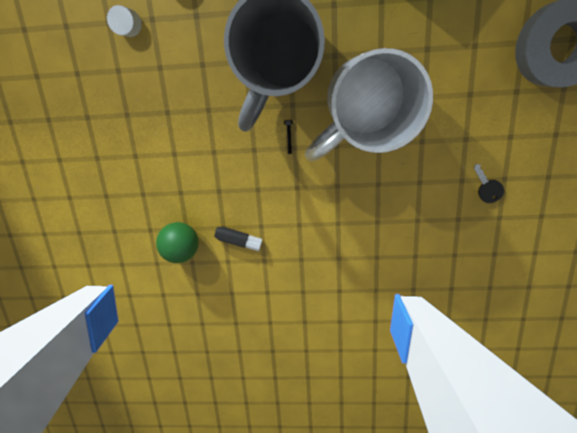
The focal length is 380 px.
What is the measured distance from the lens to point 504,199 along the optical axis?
0.381 m

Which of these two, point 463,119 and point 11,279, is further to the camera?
point 11,279

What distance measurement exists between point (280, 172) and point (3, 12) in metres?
0.293

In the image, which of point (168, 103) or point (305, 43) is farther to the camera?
point (168, 103)

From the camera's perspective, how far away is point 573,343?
1.422ft

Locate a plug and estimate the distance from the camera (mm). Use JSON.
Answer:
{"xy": [237, 238], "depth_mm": 400}

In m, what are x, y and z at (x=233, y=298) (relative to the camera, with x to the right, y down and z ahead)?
(-0.064, 0.094, 0.440)

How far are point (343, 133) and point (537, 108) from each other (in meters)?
0.203

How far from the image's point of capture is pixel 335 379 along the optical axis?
0.472m

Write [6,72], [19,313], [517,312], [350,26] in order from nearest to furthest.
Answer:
[350,26] < [6,72] < [517,312] < [19,313]

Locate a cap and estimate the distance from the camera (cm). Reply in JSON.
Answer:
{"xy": [123, 21], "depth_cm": 33.0}

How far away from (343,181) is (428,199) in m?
0.089

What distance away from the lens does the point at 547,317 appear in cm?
42.4

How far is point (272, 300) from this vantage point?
438 millimetres

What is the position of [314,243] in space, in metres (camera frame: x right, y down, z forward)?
(0.028, 0.029, 0.410)

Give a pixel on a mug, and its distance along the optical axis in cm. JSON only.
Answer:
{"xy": [272, 50], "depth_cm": 34.3}

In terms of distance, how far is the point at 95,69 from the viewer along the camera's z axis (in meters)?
0.362

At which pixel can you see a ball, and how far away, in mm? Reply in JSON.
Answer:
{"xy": [177, 243], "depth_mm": 375}

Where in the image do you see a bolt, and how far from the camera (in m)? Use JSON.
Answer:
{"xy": [288, 134], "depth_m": 0.366}

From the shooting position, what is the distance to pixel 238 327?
454mm

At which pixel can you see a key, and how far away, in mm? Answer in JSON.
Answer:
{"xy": [489, 188], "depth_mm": 374}

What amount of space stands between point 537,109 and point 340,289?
259 mm

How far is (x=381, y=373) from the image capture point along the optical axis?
0.464 m
